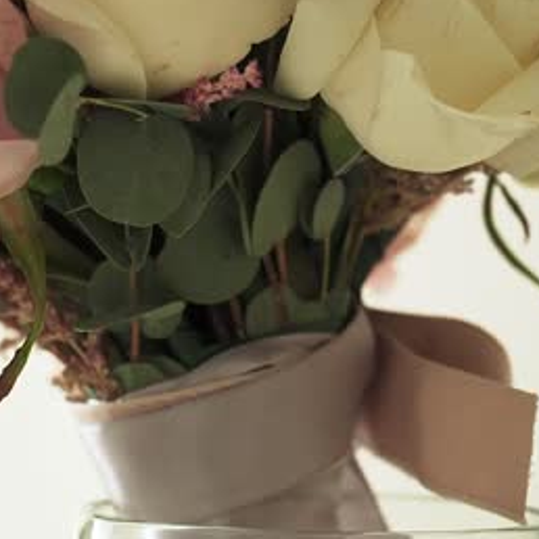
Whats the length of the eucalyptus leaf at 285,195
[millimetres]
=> ~32 mm
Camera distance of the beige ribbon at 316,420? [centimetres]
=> ~63.8 cm
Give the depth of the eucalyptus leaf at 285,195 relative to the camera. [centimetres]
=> ~61.2 cm
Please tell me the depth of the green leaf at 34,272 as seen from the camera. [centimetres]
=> ~57.3 cm
